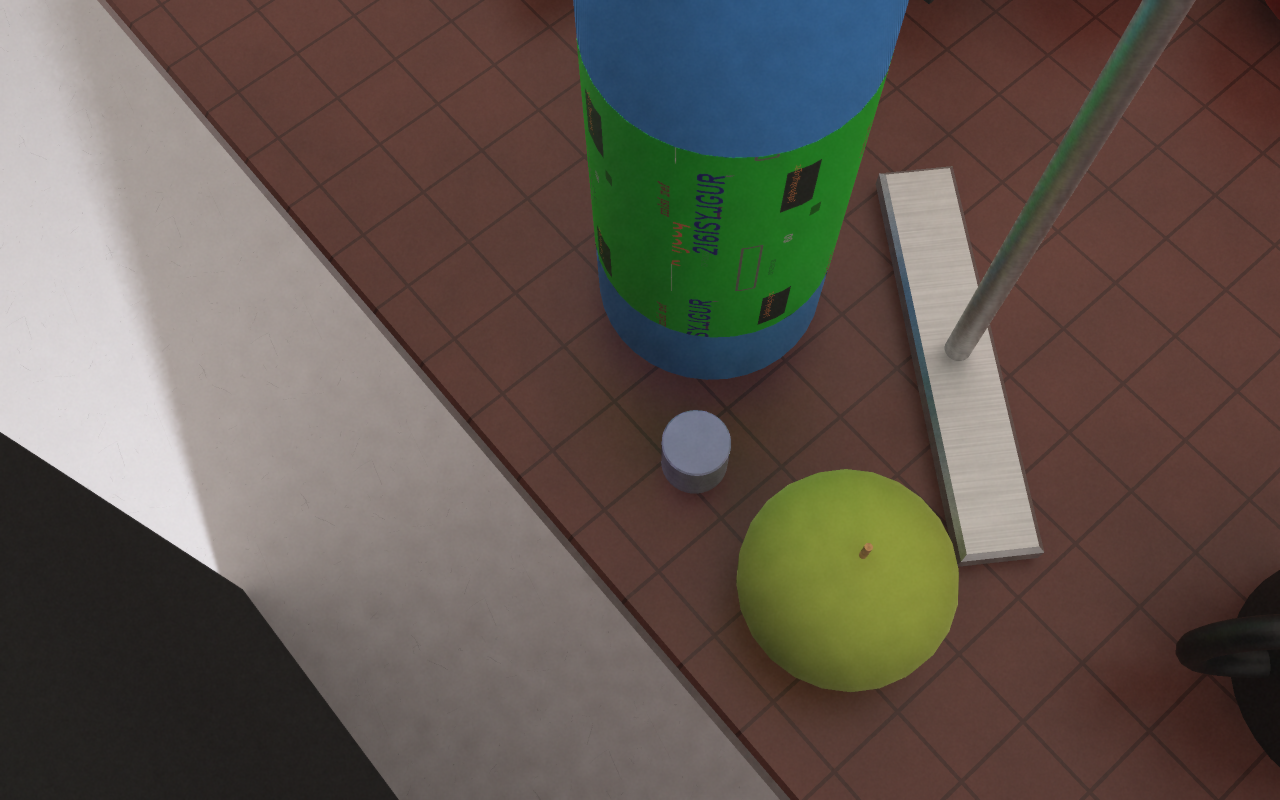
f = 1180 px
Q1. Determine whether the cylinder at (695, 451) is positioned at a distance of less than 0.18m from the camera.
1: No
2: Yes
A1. 1

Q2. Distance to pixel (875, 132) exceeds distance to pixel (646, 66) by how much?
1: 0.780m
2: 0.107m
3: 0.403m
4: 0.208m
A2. 4

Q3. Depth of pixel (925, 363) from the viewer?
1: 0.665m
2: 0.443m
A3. 2

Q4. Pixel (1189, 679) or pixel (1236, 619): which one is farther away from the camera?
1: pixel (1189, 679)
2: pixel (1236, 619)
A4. 1

